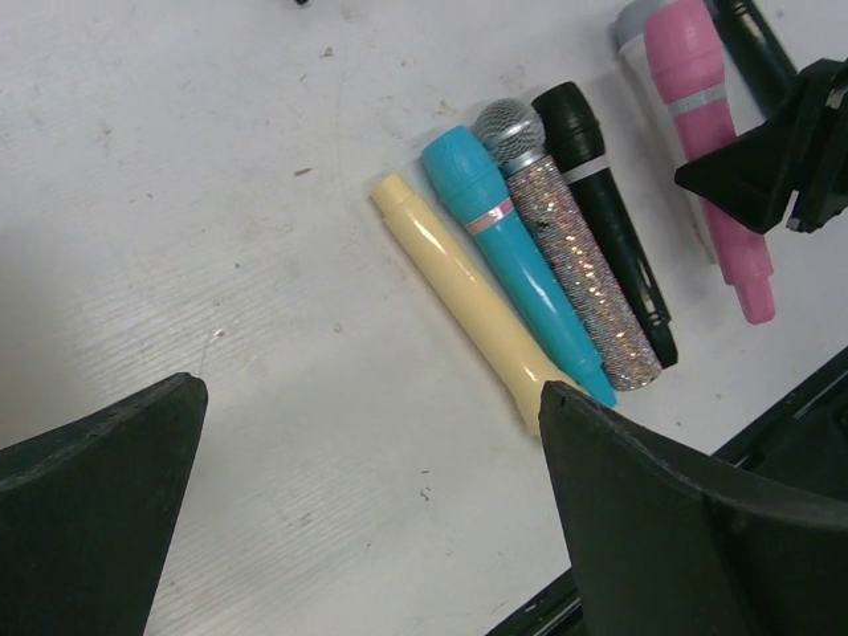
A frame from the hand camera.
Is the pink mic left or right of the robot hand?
right
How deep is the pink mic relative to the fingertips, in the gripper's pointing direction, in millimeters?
299 mm
